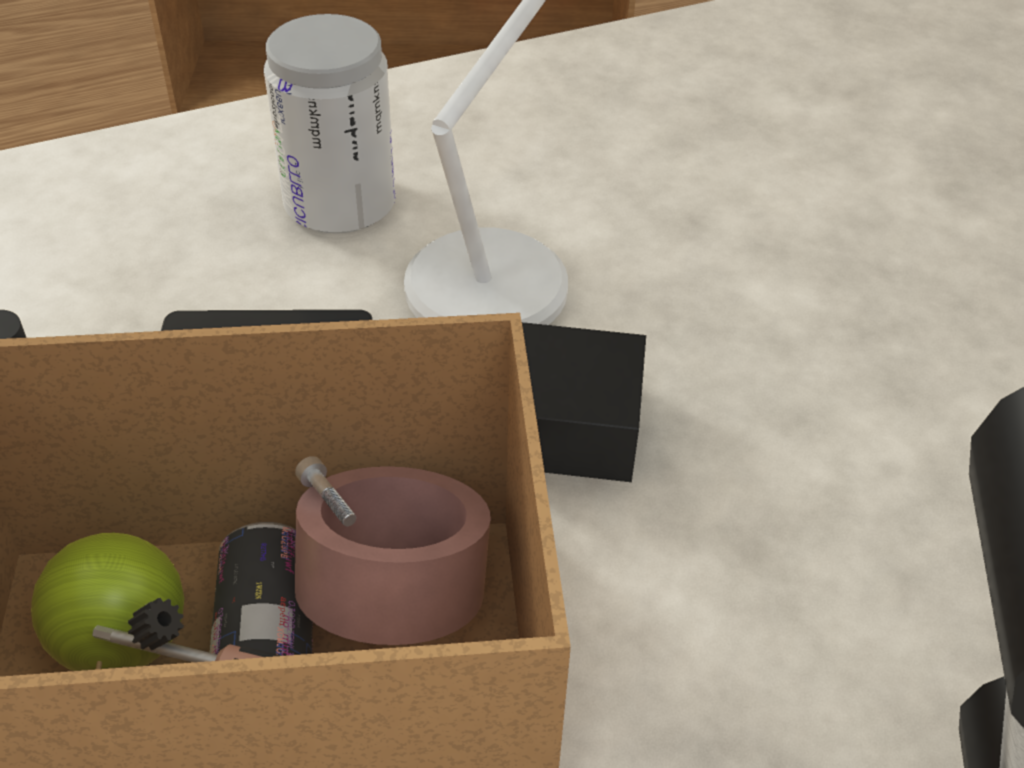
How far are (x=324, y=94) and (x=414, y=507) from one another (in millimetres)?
332

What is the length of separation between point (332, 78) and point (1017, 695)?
2.105 feet

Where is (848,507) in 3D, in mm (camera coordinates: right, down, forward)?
(210, 77, 751)

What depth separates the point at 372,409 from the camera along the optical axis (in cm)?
65.1

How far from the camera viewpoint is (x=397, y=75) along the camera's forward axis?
1.098m

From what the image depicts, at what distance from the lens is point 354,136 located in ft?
2.856

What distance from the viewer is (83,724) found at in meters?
0.485

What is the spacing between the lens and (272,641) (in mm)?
612

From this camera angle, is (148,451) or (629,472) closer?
(148,451)

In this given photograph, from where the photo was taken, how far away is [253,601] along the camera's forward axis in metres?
0.627

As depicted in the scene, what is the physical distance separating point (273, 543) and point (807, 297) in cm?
44.8

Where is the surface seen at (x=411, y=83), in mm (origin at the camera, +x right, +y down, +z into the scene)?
(-91, -272, 1089)

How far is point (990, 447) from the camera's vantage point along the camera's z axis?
1.236 feet

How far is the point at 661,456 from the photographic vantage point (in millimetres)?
778

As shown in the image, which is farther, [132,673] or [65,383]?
[65,383]

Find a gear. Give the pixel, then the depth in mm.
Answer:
(155, 624), 577 mm

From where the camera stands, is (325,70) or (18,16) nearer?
(325,70)

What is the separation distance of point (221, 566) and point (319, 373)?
0.123 m
